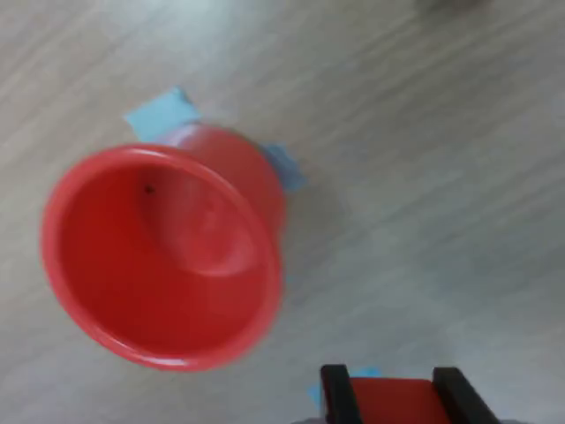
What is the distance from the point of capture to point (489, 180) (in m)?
0.249

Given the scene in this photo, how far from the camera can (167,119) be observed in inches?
10.32

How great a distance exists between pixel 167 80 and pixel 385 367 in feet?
0.617

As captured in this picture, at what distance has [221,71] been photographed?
24.9cm

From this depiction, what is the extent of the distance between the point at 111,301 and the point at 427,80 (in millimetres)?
168

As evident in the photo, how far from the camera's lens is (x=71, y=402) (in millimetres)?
342

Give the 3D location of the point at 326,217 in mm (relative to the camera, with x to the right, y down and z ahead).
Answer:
(22, 2, 269)

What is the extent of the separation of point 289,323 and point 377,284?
54 mm

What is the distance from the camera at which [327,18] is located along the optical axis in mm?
234

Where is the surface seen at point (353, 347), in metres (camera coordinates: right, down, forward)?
(0.039, 0.073, 0.295)

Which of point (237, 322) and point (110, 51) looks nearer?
point (237, 322)

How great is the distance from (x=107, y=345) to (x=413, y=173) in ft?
0.509

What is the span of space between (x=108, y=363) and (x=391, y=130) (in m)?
0.215

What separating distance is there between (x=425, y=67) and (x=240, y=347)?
142 millimetres

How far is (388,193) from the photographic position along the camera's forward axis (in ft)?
0.849

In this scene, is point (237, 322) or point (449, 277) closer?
point (237, 322)

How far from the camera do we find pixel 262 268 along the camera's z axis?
0.204 meters

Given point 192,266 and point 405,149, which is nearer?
point 405,149

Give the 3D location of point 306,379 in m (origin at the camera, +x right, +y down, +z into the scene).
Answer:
(0.014, 0.094, 0.307)

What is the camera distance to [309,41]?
0.238 metres

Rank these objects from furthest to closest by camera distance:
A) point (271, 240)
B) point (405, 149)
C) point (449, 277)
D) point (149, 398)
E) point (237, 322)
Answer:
point (149, 398)
point (449, 277)
point (405, 149)
point (237, 322)
point (271, 240)

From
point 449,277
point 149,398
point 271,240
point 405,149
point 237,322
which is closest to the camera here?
point 271,240

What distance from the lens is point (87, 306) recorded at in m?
0.224
